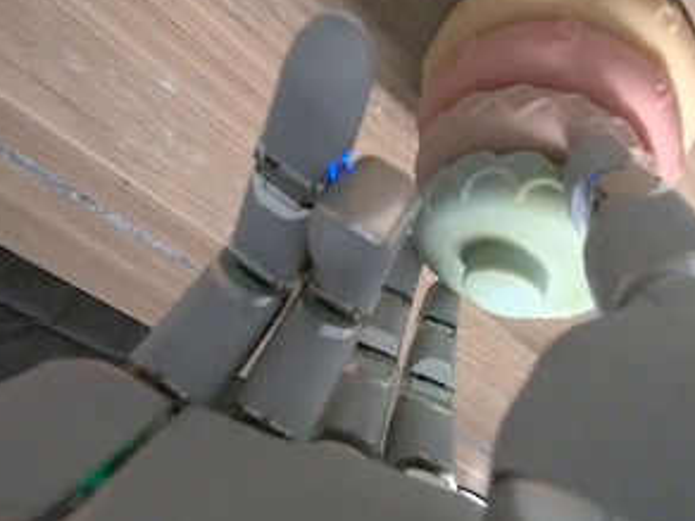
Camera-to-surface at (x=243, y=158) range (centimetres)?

~30.2 centimeters

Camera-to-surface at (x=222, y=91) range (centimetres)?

~26.5 centimeters

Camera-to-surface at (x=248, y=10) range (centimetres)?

~21.9 centimeters

